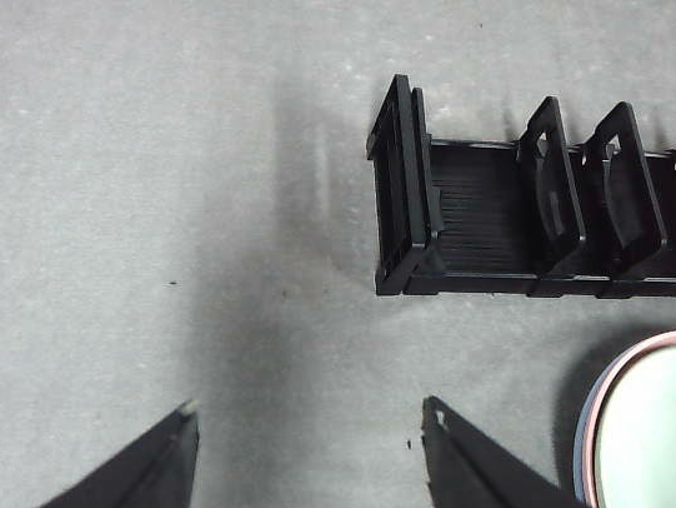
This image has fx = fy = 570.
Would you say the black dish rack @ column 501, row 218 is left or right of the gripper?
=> right
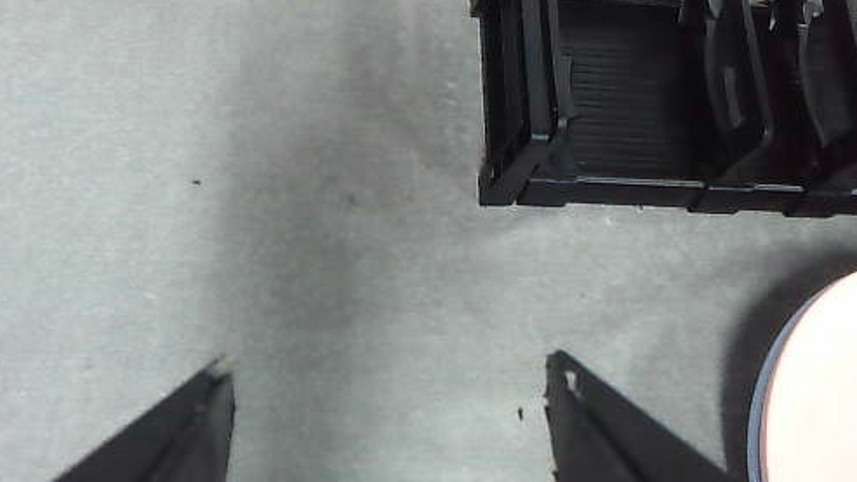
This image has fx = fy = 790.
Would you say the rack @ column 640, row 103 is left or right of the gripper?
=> right
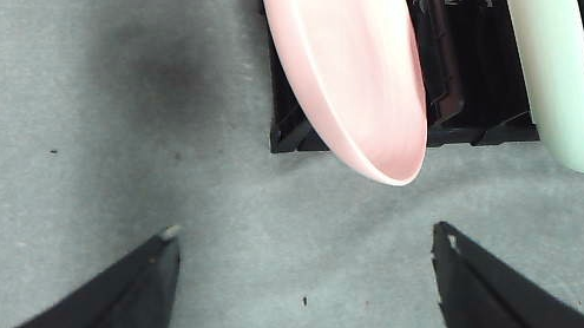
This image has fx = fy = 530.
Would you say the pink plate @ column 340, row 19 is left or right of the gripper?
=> right
